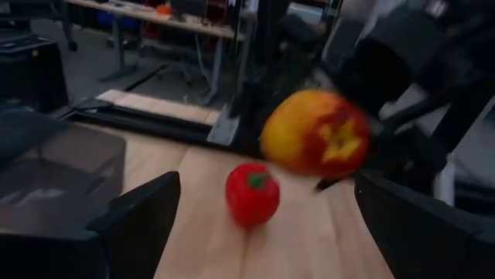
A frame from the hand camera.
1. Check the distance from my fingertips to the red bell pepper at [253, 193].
224 millimeters
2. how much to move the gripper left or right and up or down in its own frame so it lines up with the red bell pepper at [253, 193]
5 millimeters to the left and 120 millimeters down
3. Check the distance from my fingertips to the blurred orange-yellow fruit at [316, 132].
80 millimeters
